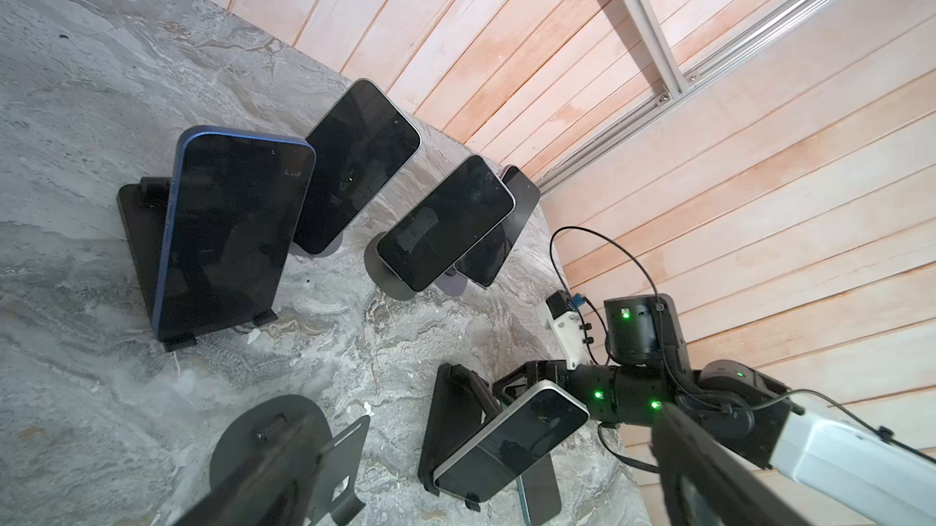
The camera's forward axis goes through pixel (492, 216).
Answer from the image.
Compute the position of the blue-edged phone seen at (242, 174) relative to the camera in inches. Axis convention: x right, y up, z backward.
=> -5.5, 1.2, -7.9
